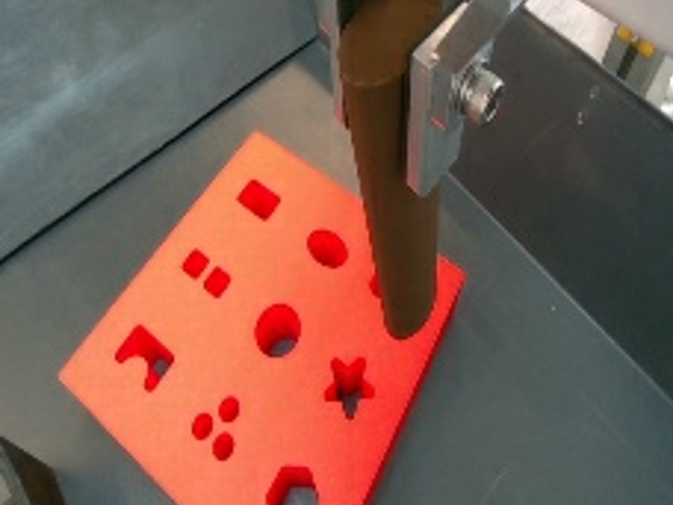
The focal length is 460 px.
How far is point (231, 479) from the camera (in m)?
0.311
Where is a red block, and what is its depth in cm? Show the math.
Pixel: (208, 352)
Endpoints: (140, 275), (387, 451)
Span in pixels = sqrt((387 - 140)^2 + (451 - 275)^2) = 303 px
Real span ≈ 22.6 cm
Distance from the camera = focal length * real span / span in pixels = 460 * 22.6 / 303 = 34.3 cm
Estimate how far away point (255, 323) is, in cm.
36.2
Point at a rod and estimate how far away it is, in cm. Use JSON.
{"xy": [399, 205], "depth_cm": 15.6}
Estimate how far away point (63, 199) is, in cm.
45.4
